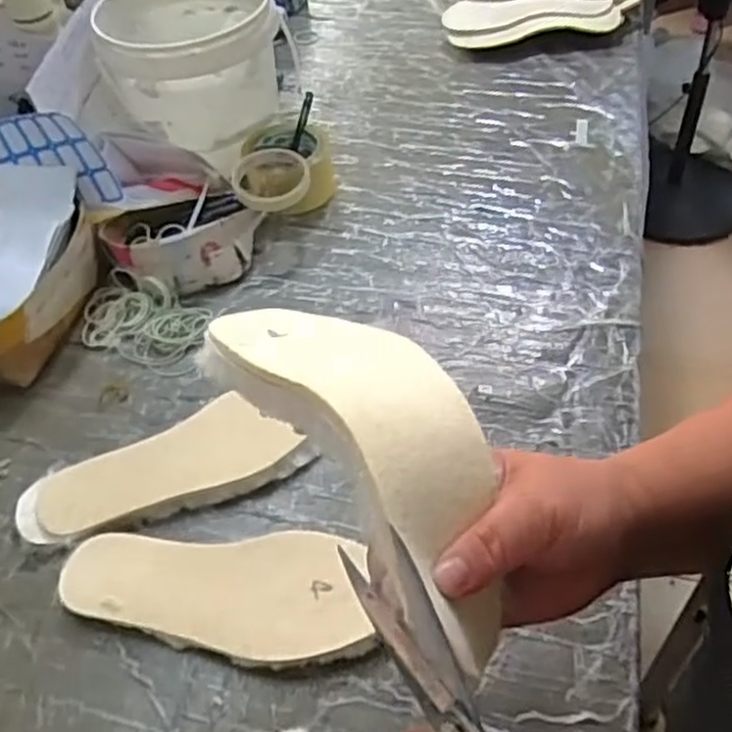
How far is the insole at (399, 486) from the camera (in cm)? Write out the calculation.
Edge pixels: (214, 320), (488, 662)
Real size ≈ 20.2 cm
Size in the image = √((488 − 214)² + (662 − 320)²) = 438 px
Focal length ≈ 750 px
Depth = focal length × real size ÷ size in the image = 750 × 20.2 ÷ 438 = 34.6 cm
